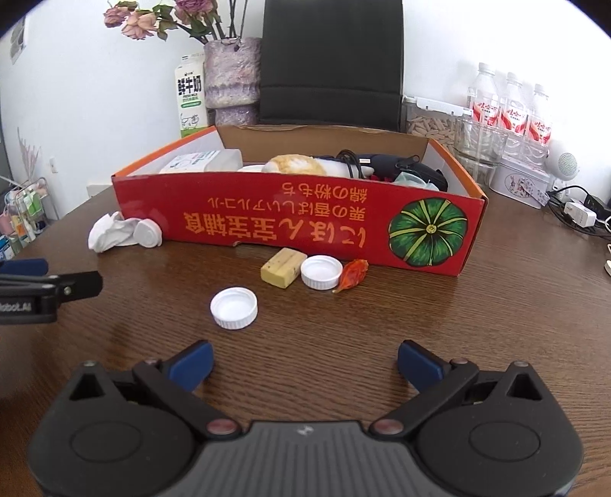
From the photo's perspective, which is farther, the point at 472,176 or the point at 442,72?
the point at 442,72

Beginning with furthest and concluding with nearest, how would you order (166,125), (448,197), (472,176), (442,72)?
(166,125) > (442,72) > (472,176) > (448,197)

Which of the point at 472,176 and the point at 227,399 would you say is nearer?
the point at 227,399

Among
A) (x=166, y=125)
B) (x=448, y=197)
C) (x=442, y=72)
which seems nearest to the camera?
(x=448, y=197)

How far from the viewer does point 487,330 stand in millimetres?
169

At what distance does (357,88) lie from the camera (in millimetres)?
393

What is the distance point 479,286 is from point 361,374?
13.5cm

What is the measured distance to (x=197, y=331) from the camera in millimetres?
171

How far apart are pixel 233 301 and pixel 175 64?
2.473 feet

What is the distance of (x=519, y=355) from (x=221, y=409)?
19.3 centimetres

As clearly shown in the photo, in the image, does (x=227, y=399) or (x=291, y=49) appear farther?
(x=291, y=49)

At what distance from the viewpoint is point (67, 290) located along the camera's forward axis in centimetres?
13.7

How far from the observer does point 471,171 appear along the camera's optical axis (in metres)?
0.359

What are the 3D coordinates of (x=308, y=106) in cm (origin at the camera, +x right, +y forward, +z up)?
(0.3, 44.3, 30.2)

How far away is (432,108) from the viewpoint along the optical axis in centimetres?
36.3

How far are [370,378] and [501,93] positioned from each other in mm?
550

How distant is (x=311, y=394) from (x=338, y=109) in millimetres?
456

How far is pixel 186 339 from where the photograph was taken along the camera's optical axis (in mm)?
167

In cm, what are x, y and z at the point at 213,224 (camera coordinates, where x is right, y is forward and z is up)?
(-8.0, 23.1, 4.4)

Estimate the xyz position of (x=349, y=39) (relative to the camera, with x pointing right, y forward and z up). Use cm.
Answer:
(7.0, 34.3, 39.1)

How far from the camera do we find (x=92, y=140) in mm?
791

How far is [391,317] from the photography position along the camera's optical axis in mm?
182

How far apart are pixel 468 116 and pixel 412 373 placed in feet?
1.466
